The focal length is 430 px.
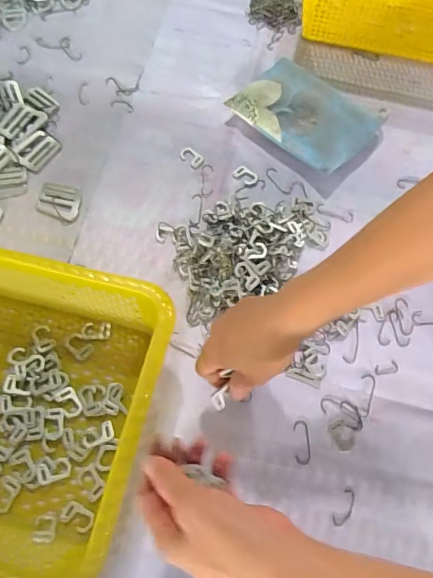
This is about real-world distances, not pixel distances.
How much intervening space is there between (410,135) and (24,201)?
0.491 m

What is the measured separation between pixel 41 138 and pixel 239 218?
0.277 metres

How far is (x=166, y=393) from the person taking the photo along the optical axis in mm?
450

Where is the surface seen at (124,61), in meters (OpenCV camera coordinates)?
(-0.126, -0.311, 0.591)

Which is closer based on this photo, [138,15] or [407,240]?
[407,240]

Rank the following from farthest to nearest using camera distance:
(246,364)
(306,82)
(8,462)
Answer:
(306,82), (8,462), (246,364)

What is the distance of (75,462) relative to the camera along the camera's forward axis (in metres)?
0.419

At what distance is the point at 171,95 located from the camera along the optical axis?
0.580 meters

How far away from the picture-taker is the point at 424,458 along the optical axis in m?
0.422

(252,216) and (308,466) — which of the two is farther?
(252,216)

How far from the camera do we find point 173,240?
502mm

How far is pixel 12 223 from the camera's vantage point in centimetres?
50.9

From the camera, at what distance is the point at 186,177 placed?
1.763 ft

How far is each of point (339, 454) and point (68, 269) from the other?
0.316 meters

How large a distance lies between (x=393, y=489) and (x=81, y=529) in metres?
0.297

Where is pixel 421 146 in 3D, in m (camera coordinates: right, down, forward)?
(0.262, -0.183, 0.552)

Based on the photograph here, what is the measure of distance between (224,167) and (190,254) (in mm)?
132

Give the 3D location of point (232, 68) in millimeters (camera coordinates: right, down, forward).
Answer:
(22, -303, 593)

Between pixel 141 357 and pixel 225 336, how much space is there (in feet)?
0.472

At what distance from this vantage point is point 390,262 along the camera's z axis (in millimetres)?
297

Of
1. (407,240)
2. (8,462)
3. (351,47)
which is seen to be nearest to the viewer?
(407,240)

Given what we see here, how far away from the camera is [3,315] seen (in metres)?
0.470

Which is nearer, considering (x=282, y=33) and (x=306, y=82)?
(x=306, y=82)
